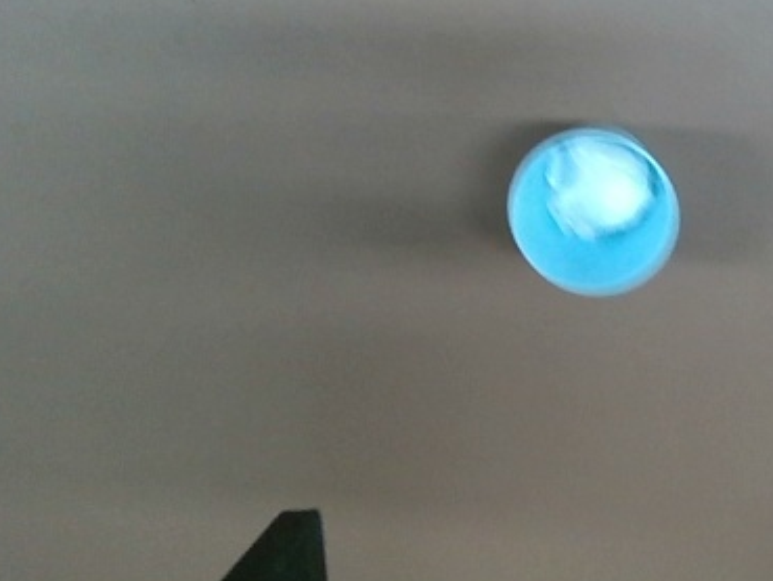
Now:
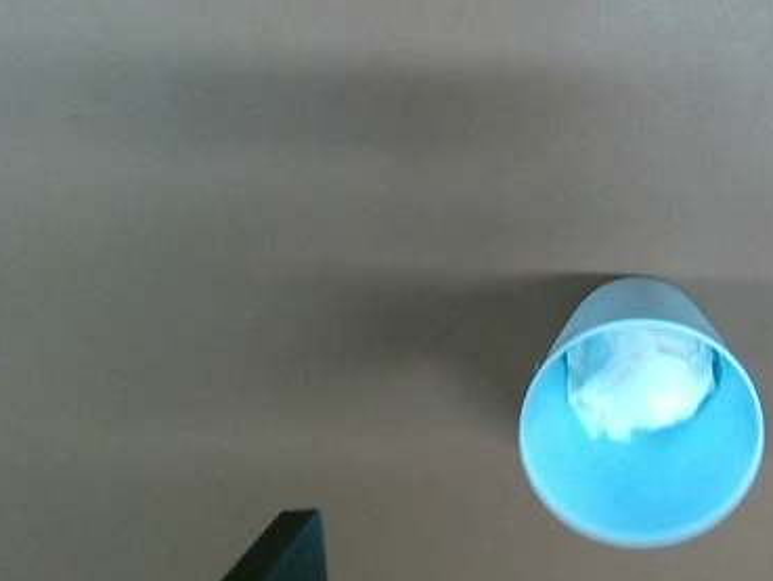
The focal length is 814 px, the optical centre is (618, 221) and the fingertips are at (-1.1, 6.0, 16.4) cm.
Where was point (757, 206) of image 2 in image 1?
[687, 72]
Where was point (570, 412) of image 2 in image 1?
[549, 216]
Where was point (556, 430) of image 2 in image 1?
[539, 226]
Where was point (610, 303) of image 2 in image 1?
[575, 133]
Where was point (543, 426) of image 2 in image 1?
[530, 222]
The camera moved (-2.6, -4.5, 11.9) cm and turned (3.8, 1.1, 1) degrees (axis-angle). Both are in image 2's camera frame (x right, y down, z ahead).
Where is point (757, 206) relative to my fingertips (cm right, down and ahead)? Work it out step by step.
In image 1: (687, 72)
Lens distortion: small
Corrected for the turn = (687, 72) rotated by (-3.8, -1.1, -1) degrees = (669, 126)
Shift in x = 669 − 757 = -88 px
Pixels from centre = 669 − 618 = 51 px
Depth = (focal length × move right − pixels from centre × move ahead) ÷ shift = (814 × (-2.6) − 51 × 11.9) ÷ (-88) = (-2116.4 − 606.9) ÷ (-88) = -2723.3 ÷ (-88) = 30.9 cm
Right of the camera = (x − centre x) × depth ÷ focal length = (757 − 618) × 30.9 ÷ 814 = 5.3 cm
Down from the camera = (y − centre y) × depth ÷ focal length = (206 − 221) × 30.9 ÷ 814 = -0.6 cm
Offset = (right, down, depth) − fingertips = (5.3, -0.6, 30.9) − (-1.1, 6.0, 16.4) = (6.4, -6.6, 14.5) cm
Would closing now pinch that exact spot? no
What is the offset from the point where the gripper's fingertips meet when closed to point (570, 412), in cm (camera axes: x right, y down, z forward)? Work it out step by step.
In image 1: (549, 216)
Lens distortion: small
Corrected for the turn = (549, 216) rotated by (-3.8, -1.1, -1) degrees = (533, 271)
Shift in y = 271 − 412 = -141 px
Pixels from centre = 271 − 221 = 50 px
Depth = (focal length × move down − pixels from centre × move ahead) ÷ shift = (814 × (-4.5) − 50 × 11.9) ÷ (-141) = (-3663 − 595) ÷ (-141) = -4258 ÷ (-141) = 30.2 cm
Right of the camera = (x − centre x) × depth ÷ focal length = (570 − 618) × 30.2 ÷ 814 = -1.8 cm
Down from the camera = (y − centre y) × depth ÷ focal length = (412 − 221) × 30.2 ÷ 814 = 7.1 cm
Offset = (right, down, depth) − fingertips = (-1.8, 7.1, 30.2) − (-1.1, 6.0, 16.4) = (-0.7, 1.1, 13.8) cm
Would closing now pinch that exact spot? no
